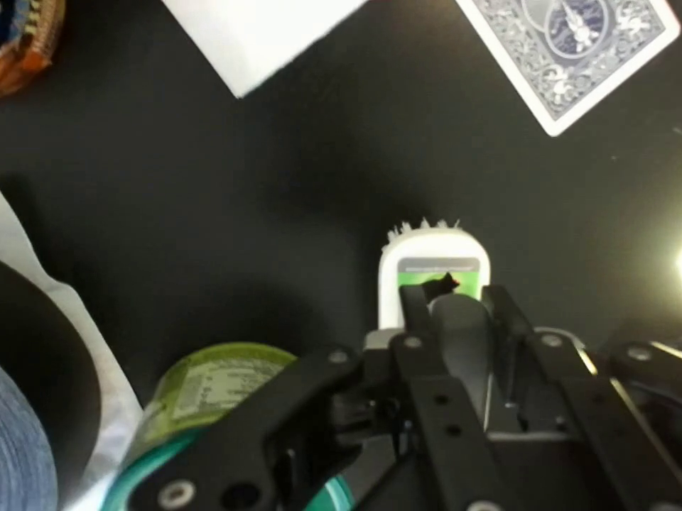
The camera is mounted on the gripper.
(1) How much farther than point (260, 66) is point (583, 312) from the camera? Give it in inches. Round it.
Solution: 2
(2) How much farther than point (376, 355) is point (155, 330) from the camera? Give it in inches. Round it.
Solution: 4
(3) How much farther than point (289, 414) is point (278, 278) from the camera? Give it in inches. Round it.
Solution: 5
